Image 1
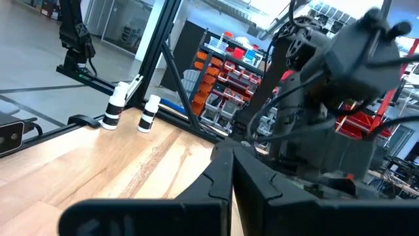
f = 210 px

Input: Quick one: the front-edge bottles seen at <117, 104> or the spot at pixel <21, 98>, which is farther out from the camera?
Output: The spot at pixel <21, 98>
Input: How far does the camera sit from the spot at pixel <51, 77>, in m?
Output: Roughly 2.749 meters
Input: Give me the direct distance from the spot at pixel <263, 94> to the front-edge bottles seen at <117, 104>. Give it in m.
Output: Roughly 0.380 meters
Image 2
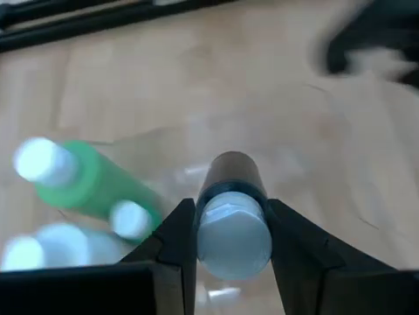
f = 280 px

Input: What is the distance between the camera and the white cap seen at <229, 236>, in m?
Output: Roughly 0.087 meters
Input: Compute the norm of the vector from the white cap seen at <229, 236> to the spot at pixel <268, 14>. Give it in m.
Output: Roughly 0.378 meters
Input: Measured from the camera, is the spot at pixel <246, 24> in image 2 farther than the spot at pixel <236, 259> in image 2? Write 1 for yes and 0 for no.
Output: 1
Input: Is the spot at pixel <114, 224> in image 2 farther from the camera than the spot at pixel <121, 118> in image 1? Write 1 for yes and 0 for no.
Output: 0
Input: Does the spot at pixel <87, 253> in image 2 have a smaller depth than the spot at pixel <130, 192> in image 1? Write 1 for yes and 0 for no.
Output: 1
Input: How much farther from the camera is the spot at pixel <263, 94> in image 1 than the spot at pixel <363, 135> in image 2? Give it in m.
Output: 0.289 meters
